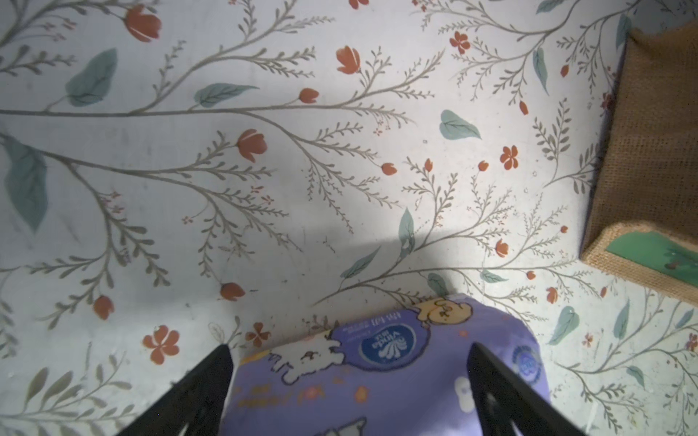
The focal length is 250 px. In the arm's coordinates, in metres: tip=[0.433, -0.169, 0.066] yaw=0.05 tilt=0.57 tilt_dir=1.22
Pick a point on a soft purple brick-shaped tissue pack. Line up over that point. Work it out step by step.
Soft purple brick-shaped tissue pack: pixel (377, 377)
Going straight down, the gripper lands at: (334, 326)
Error right in the image ≈ 0.012 m
Error up in the image ≈ -0.009 m
Image right, in the arm's axes = (cos(yaw), sin(yaw)) = (cos(0.05), sin(0.05)) = (0.999, 0.050)
Image up, in the arm's axes = (-sin(yaw), cos(yaw)) = (-0.050, 0.999)
Move = error right · image right + error up · image up = 0.012 · (0.999, 0.050) + (-0.009) · (-0.050, 0.999) = (0.012, -0.008) m
New position = tip + move = (0.433, -0.169) + (0.012, -0.008) = (0.445, -0.177) m
Distance to move = √(0.012² + (-0.008)²) = 0.014 m
Lined up before the move (within 0.02 m)? 0.014 < 0.02, so yes
